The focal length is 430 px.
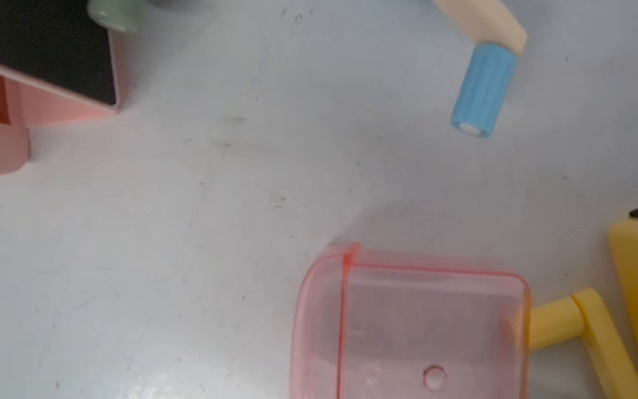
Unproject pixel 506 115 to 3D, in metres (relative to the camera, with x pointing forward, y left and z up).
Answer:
(0.126, -0.058, 0.024)

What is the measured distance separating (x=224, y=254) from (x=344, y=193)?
0.04 meters

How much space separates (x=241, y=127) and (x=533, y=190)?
0.09 meters

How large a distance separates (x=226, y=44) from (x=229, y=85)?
0.039 feet

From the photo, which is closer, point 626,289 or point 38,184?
point 626,289

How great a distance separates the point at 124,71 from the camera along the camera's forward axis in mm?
142

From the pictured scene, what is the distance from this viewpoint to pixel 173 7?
14.1 centimetres

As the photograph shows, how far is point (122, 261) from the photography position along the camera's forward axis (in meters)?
0.14

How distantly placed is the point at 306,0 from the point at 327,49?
15 millimetres

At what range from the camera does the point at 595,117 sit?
0.399ft

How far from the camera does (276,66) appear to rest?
0.14 m

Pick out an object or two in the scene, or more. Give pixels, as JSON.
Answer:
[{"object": "translucent pink plastic tray", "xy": [421, 366]}]

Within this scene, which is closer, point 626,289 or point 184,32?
point 626,289

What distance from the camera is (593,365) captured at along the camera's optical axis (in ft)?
0.39

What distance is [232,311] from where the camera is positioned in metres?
0.14

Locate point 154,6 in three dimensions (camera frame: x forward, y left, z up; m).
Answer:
(0.142, 0.049, 0.055)

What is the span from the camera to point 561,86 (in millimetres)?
123
